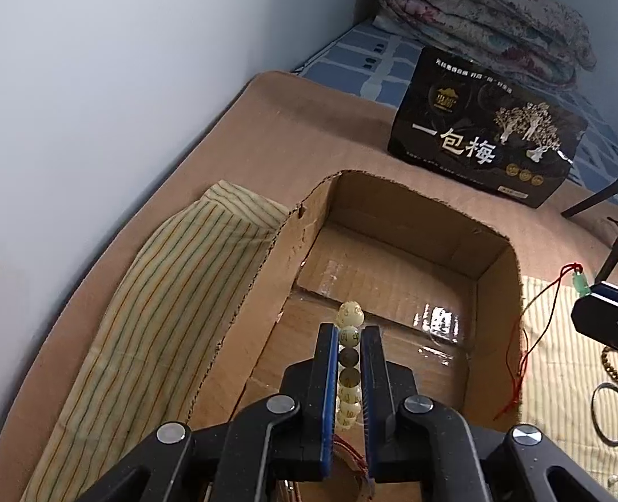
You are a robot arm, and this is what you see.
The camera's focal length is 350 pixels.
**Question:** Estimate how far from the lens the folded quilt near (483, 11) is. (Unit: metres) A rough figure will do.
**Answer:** 0.76

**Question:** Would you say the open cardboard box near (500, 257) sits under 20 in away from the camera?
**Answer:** Yep

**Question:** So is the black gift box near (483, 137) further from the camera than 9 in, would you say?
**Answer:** Yep

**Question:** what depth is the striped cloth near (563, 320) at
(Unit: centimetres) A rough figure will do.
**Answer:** 29

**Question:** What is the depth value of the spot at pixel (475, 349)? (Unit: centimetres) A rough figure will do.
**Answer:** 25

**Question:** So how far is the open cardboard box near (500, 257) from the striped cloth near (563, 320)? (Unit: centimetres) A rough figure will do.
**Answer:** 12

